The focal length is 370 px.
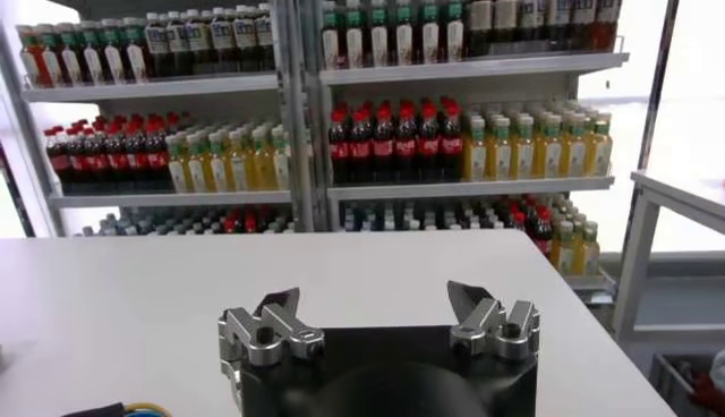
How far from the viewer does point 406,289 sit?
0.497 metres

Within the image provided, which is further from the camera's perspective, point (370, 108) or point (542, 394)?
point (370, 108)

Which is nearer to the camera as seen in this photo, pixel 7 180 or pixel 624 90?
pixel 7 180

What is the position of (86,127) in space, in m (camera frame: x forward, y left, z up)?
(1.319, 1.004, 0.296)

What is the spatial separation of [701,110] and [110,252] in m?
1.952

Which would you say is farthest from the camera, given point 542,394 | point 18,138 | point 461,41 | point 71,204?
point 18,138

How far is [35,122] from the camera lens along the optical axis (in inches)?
74.42

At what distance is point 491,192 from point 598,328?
2.569 ft

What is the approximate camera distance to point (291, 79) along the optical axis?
100.6cm

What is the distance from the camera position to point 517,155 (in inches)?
44.31

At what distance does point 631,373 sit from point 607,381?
2.7cm

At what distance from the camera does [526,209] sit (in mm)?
1259

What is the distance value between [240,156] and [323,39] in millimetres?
451

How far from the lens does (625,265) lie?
1020 millimetres

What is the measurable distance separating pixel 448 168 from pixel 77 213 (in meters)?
2.043

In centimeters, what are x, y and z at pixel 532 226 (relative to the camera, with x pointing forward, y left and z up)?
(119.0, -53.5, -5.1)

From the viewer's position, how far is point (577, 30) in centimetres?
105.1

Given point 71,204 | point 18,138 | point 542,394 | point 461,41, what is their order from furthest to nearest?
point 18,138, point 71,204, point 461,41, point 542,394

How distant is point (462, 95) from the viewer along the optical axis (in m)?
1.395

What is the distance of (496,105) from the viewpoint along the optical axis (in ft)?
4.434

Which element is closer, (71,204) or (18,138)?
(71,204)

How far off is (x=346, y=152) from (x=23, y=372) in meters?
0.913

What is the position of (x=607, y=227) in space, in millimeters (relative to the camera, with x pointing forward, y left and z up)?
(1587, -1039, -74)
